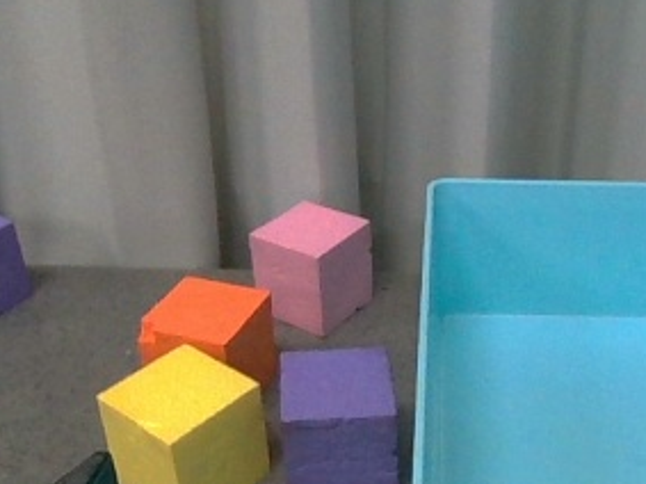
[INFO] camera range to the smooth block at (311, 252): 59.1 cm
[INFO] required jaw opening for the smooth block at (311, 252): 8.0 cm
